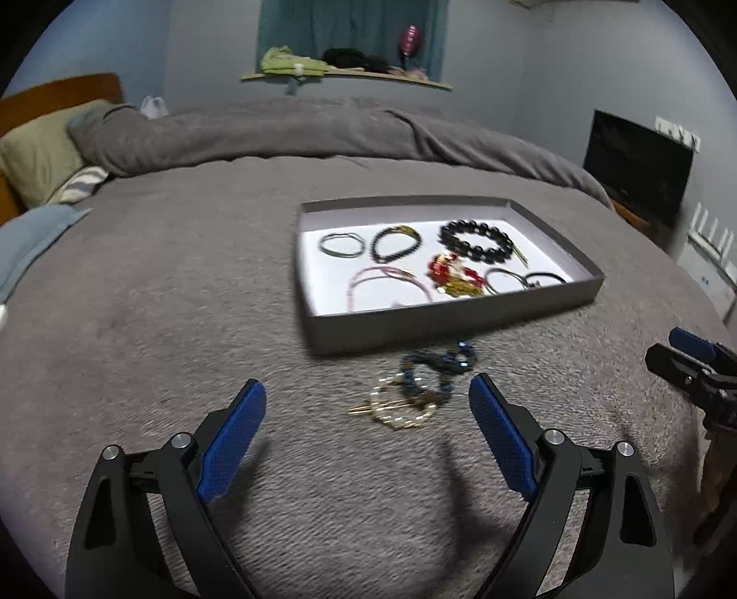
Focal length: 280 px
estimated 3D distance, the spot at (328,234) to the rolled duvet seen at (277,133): 47 centimeters
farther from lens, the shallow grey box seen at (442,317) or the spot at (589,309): the spot at (589,309)
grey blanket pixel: (184,322)
